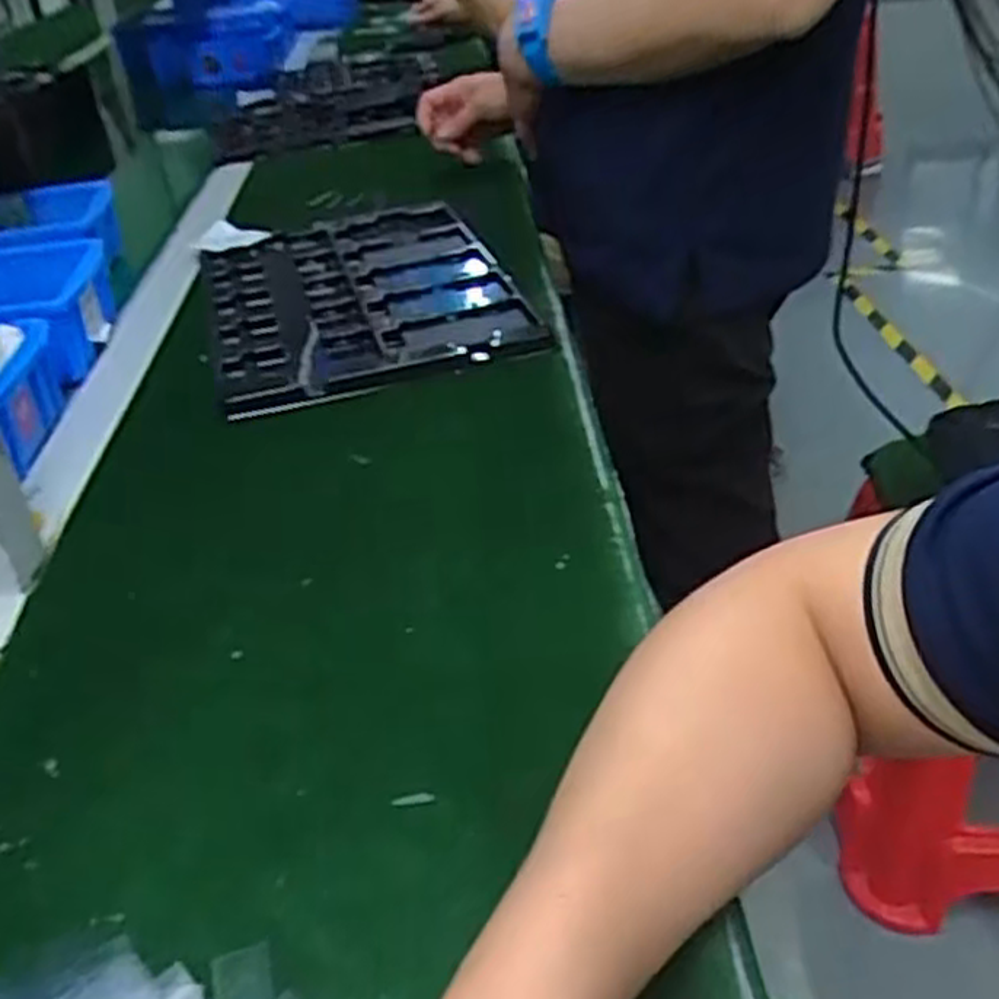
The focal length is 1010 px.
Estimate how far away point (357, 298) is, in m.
0.77
